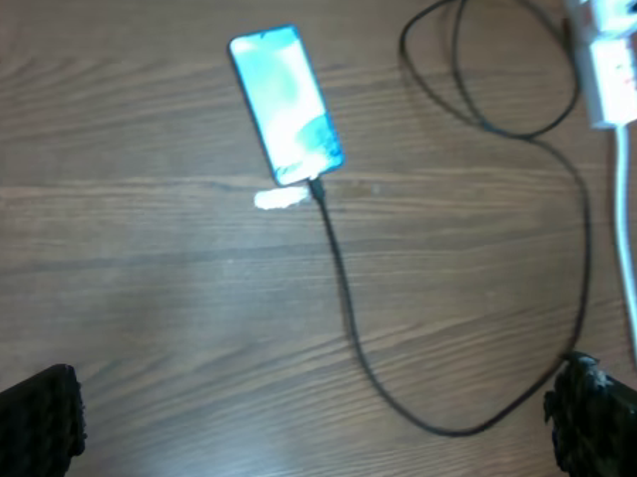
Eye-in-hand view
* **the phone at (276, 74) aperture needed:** 7.4 centimetres
